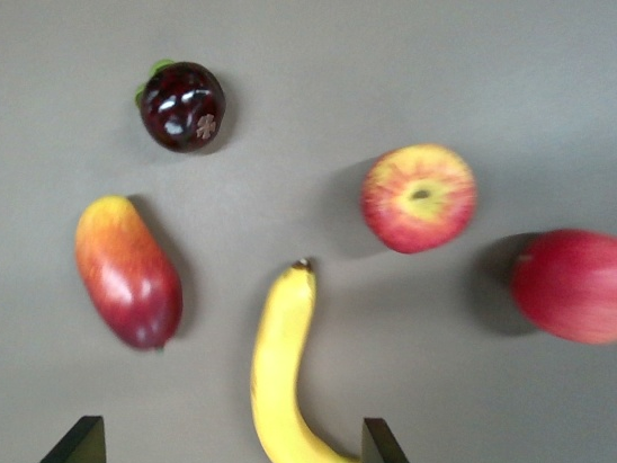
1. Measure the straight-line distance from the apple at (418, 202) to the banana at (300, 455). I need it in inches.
8.5
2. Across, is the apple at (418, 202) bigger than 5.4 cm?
Yes
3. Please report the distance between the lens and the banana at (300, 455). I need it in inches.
13.7
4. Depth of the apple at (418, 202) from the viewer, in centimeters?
27.5
